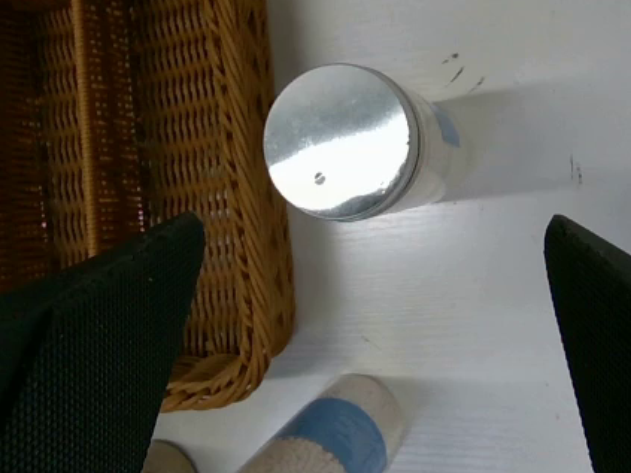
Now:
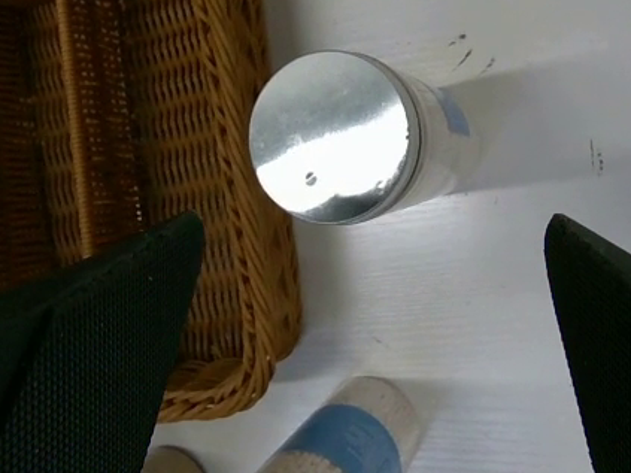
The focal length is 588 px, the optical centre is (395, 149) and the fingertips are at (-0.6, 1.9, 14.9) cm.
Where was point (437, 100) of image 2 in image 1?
[433, 113]
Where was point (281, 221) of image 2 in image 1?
[278, 223]
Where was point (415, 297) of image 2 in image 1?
[403, 299]
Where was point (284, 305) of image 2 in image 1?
[279, 303]
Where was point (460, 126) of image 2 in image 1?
[451, 137]
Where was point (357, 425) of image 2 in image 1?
[346, 416]
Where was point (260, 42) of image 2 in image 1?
[264, 54]
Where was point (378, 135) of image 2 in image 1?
[382, 140]
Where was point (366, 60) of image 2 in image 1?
[373, 73]
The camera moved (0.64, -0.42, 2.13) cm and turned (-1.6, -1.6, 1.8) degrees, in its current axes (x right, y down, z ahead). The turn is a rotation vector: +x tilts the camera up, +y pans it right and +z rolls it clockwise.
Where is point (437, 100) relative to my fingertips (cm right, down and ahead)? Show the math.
Same point in image 1: (433, 113)
Lens distortion: small
Corrected for the turn = (433, 113) rotated by (1.6, 1.6, -1.8) degrees = (448, 95)
Disparity in x = 448 - 437 = 11 px
Pixels from centre = 448 - 395 = 53 px
Depth = (focal length * move right - pixels from centre * move ahead) / disparity = (588 * 0.64 - 53 * 2.13) / 11 = (376.32 - 112.89) / 11 = 263.43 / 11 = 23.9 cm
Right of the camera = (x - centre x) * depth / focal length = (437 - 395) * 23.9 / 588 = 1.7 cm
Down from the camera = (y - centre y) * depth / focal length = (100 - 149) * 23.9 / 588 = -2.0 cm
From the fingertips = (right, down, depth) - fingertips = (1.7, -2.0, 23.9) - (-0.6, 1.9, 14.9) = (2.3, -3.9, 9.0) cm
If I closed now, would that point be between the fingertips? no
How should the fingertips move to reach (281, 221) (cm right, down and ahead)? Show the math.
Same point in image 1: (278, 223)
Lens distortion: small, but the point shifts too little to triangulate reliably
Depth by eye ~ 33.8 cm
Right of the camera = (x - centre x) * depth / focal length = (281 - 395) * 33.8 / 588 = -6.6 cm
Down from the camera = (y - centre y) * depth / focal length = (221 - 149) * 33.8 / 588 = 4.1 cm
From the fingertips = (right, down, depth) - fingertips = (-6.6, 4.1, 33.8) - (-0.6, 1.9, 14.9) = (-6.0, 2.2, 18.9) cm
If I closed now, would that point be between the fingertips? no
